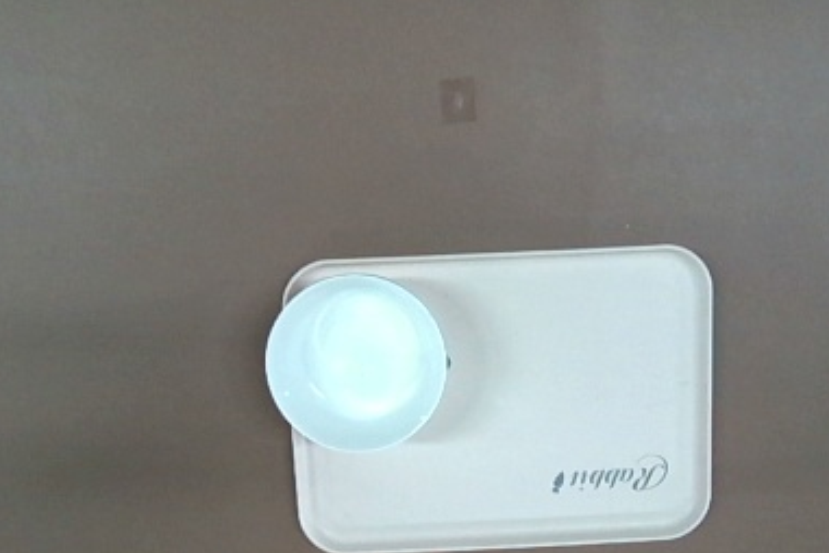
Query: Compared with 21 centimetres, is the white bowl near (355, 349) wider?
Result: No.
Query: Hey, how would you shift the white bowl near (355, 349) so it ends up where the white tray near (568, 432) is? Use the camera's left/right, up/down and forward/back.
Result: Right 15 centimetres / down 6 centimetres / forward 3 centimetres.
